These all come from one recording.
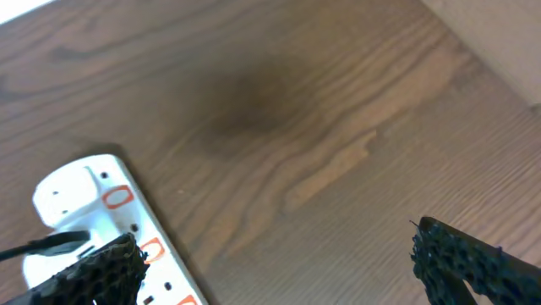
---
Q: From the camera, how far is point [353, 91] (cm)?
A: 29.9
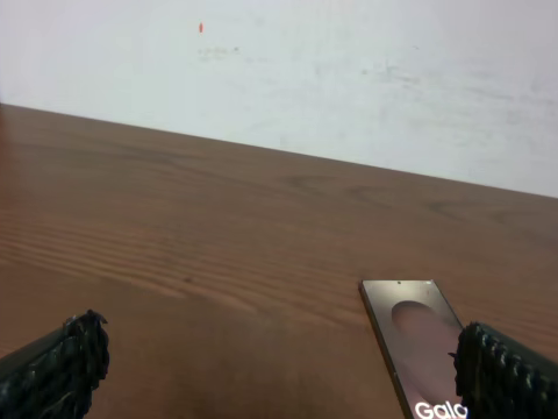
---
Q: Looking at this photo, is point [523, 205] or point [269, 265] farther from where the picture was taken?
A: point [523, 205]
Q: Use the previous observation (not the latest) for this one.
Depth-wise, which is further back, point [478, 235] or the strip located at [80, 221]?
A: point [478, 235]
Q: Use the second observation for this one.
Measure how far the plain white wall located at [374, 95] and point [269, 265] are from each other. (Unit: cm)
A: 33.2
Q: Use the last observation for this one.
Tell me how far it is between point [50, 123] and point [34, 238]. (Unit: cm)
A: 31.6
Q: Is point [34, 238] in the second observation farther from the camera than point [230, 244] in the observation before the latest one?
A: Yes.
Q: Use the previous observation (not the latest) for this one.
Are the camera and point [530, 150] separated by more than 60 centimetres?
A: No.
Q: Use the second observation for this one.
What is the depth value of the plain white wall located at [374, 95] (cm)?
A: 56.3
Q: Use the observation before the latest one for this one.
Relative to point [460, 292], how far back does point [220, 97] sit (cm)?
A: 22.6
